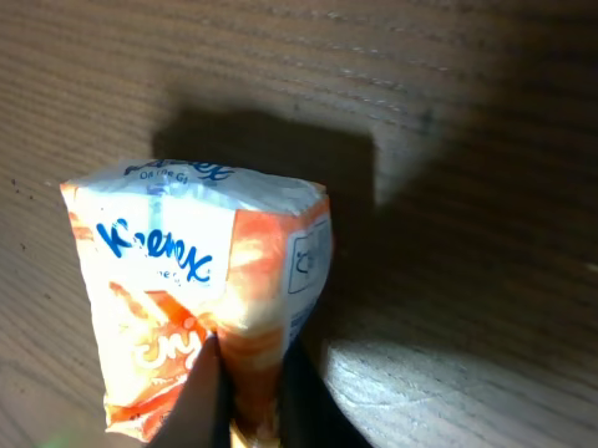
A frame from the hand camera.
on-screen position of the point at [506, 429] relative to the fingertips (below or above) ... below
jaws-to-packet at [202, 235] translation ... 1 cm to the left; 4 cm up; 1 cm back
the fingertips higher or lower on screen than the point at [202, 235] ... lower
